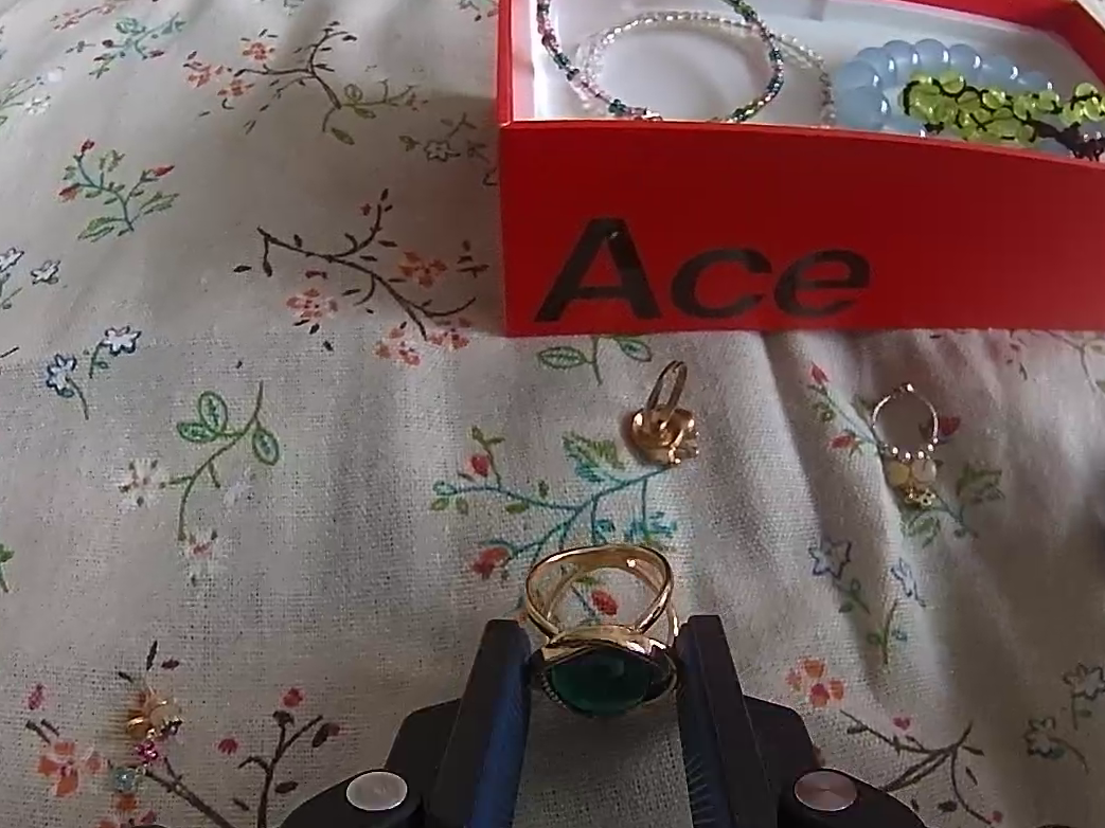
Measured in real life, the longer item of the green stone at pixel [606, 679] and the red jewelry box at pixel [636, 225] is the red jewelry box.
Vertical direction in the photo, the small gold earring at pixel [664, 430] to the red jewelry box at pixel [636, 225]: up.
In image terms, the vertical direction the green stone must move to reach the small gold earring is up.
